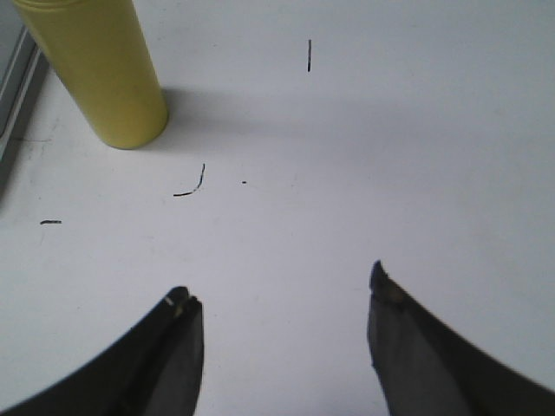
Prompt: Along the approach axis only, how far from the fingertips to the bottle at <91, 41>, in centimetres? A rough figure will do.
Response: about 17 centimetres

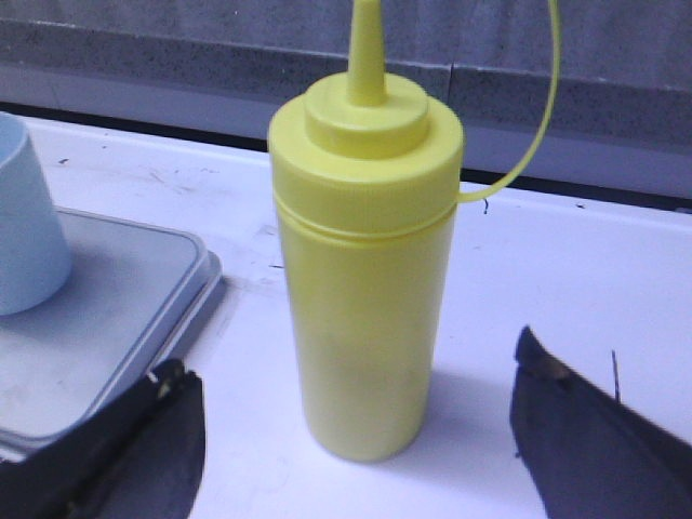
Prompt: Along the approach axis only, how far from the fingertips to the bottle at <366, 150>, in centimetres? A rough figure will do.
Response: about 6 centimetres

